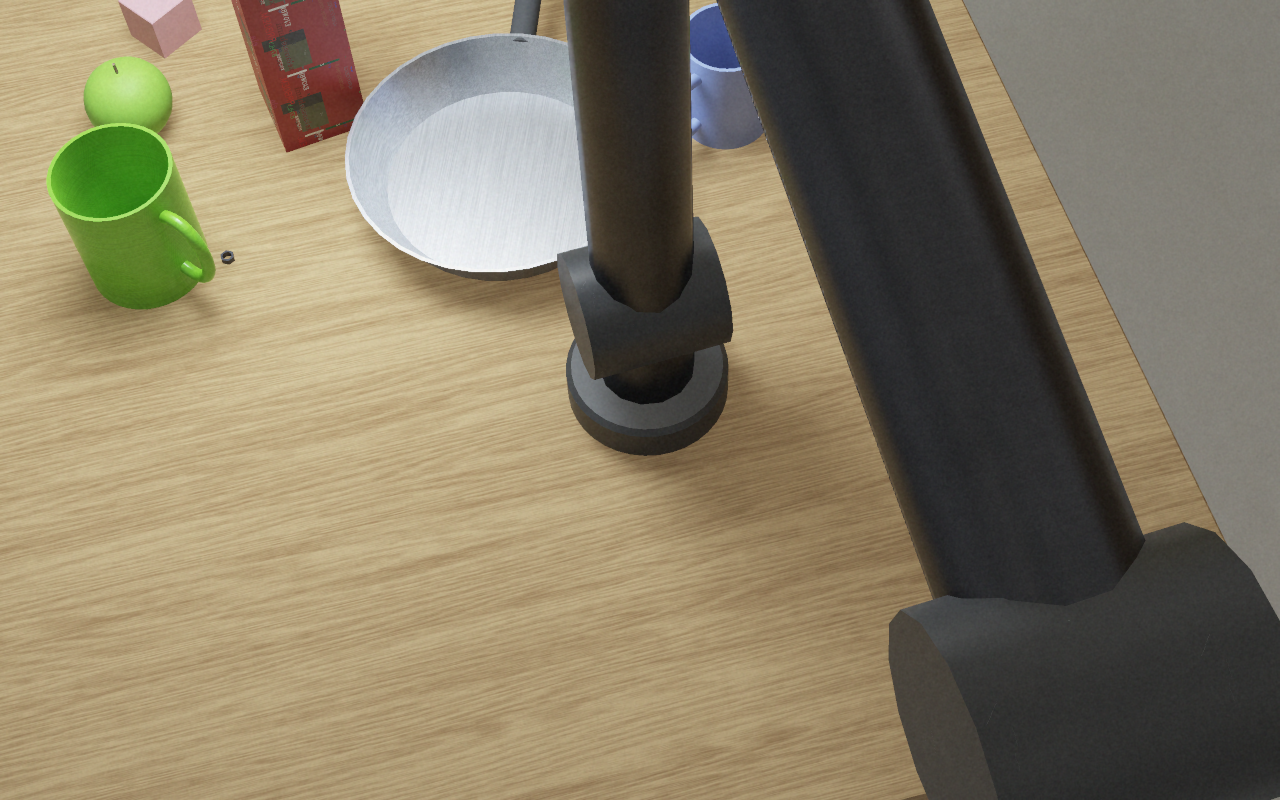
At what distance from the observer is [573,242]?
1360 millimetres

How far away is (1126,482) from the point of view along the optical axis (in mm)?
1242

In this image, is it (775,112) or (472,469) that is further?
(472,469)

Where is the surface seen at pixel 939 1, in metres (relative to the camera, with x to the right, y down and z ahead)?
(0.256, -0.341, 1.488)

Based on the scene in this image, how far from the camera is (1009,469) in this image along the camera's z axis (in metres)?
0.533

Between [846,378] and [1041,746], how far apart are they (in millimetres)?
804

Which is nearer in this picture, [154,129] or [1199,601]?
[1199,601]

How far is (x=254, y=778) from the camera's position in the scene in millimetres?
1144

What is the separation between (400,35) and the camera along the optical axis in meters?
1.484

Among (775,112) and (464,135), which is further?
(464,135)

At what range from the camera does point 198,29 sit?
1490 millimetres

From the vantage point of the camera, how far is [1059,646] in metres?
0.510

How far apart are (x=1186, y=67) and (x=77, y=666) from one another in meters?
2.035

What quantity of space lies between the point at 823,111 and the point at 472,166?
0.857m

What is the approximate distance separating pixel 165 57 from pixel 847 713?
0.802 m

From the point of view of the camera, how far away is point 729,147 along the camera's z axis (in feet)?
4.620

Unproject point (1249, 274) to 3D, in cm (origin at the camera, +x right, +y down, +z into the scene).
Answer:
(86.2, -17.7, 246.1)
